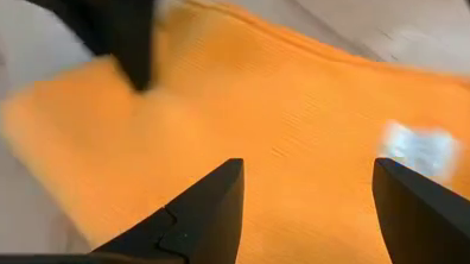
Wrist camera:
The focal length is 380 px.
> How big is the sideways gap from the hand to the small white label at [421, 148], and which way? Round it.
Probably 0.06 m to the right.
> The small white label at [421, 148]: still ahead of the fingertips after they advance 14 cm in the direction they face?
no
